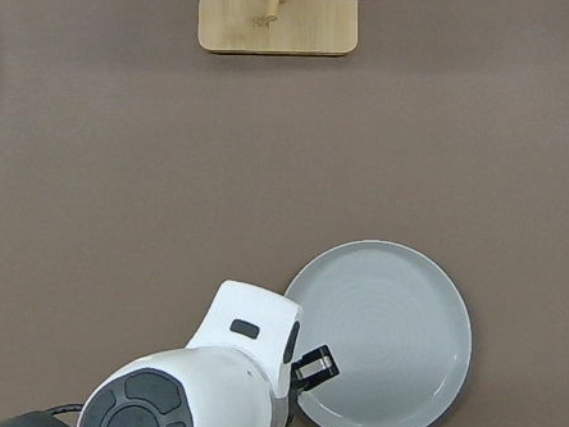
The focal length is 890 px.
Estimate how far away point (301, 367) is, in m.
0.746
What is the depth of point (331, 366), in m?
0.744
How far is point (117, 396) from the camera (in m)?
0.506
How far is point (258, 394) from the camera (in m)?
0.601
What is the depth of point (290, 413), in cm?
68.5
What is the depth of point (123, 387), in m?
0.508
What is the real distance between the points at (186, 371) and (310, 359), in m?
0.246
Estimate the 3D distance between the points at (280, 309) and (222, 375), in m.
0.100
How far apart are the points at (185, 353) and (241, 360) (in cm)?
6.6
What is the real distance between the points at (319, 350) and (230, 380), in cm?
20.2
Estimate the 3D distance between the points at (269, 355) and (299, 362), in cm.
10.5
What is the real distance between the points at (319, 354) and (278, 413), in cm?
12.3
